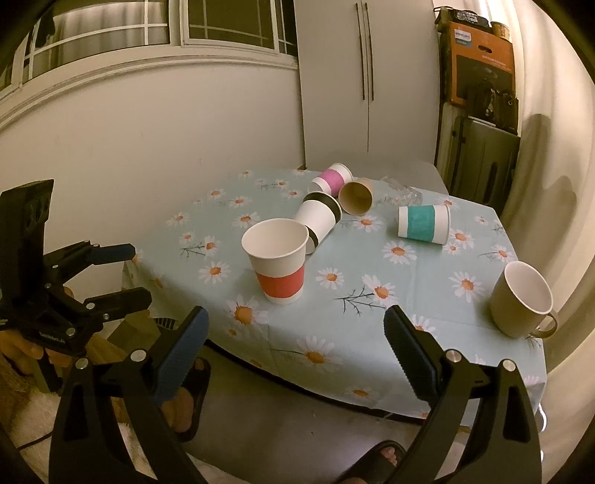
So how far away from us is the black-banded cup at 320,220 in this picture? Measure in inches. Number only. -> 13.8
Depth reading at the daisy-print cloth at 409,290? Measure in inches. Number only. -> 11.2
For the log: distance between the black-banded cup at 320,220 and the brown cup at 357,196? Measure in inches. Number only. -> 5.4
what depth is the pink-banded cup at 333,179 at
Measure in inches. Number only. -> 18.6
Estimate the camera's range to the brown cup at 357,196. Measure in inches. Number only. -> 17.2
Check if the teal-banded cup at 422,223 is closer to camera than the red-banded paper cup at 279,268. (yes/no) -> No
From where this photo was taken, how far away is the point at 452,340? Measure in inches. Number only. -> 8.3
